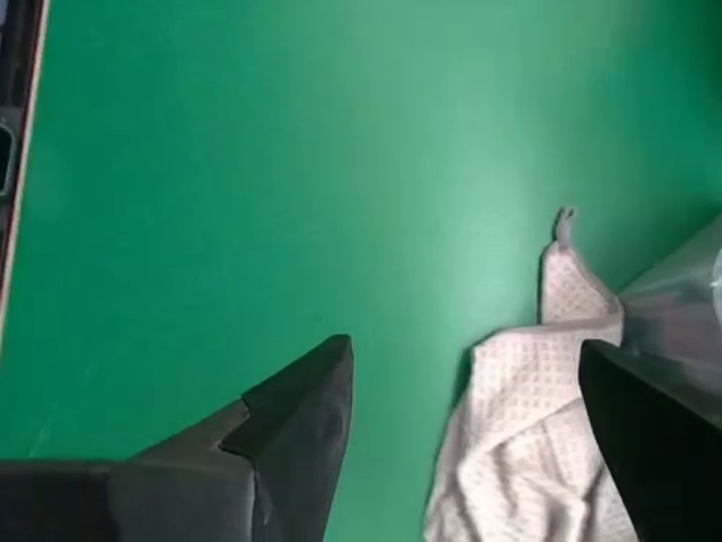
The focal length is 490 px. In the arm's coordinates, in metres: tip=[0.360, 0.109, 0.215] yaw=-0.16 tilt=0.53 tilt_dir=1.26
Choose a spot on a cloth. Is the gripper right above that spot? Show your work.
Cloth: pixel (524, 488)
Going straight down, the gripper lands at: (411, 354)
Gap right in the image ≈ 0.062 m
Gap up in the image ≈ -0.075 m
Image right, in the arm's axes = (cos(yaw), sin(yaw)) = (cos(-0.16), sin(-0.16)) = (0.987, -0.159)
Image up, in the arm's axes = (-sin(yaw), cos(yaw)) = (0.159, 0.987)
Move = gap right * image right + gap up * image up = 0.062 * (0.987, -0.159) + (-0.075) * (0.159, 0.987) = (0.049, -0.084) m
New position = tip + move = (0.360, 0.109) + (0.049, -0.084) = (0.409, 0.025) m
Length of the move = sqrt(0.049^2 + (-0.084)^2) = 0.097 m
Lined up (within 0.02 m)? 0.097 >= 0.02, so no
